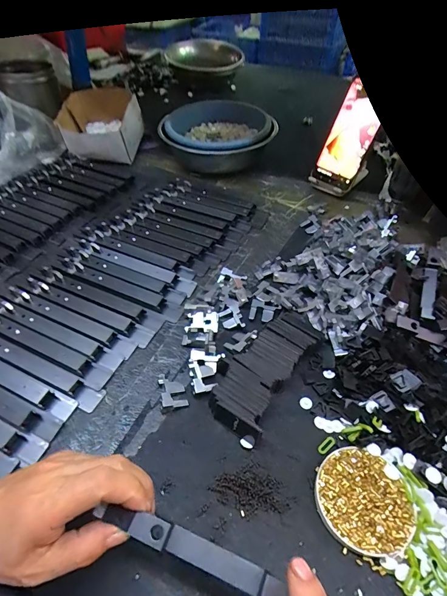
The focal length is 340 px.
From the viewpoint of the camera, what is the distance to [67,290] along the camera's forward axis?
42.4 cm

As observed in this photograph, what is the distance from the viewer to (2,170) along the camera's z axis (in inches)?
23.33

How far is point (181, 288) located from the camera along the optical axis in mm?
445

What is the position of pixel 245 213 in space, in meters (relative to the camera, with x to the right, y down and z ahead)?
(0.036, -0.137, 0.551)

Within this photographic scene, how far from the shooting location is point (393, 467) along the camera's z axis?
28.9 centimetres

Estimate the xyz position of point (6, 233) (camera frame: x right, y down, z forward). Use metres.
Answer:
(-0.328, -0.097, 0.513)

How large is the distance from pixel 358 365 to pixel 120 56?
1204 millimetres

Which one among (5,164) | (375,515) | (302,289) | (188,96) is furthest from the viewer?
(188,96)

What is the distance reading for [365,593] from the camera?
0.242 m

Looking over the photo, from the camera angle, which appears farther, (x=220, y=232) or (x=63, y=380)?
(x=220, y=232)

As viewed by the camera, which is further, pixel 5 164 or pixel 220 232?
pixel 5 164

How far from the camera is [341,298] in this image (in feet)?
1.316

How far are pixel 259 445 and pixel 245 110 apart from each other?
634mm

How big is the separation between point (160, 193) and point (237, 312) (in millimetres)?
270

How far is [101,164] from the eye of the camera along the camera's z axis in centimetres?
65.0

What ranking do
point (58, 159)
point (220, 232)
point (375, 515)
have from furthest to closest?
point (58, 159)
point (220, 232)
point (375, 515)

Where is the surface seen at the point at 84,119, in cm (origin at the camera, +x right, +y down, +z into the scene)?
(-28.4, -36.6, 69.4)

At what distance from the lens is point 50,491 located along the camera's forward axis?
0.625ft

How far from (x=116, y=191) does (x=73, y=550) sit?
53.9cm

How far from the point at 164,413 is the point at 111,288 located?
0.183 meters

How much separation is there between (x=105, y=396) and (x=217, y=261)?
0.236m

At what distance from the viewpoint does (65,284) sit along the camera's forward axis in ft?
1.411

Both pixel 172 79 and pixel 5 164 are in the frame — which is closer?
pixel 5 164
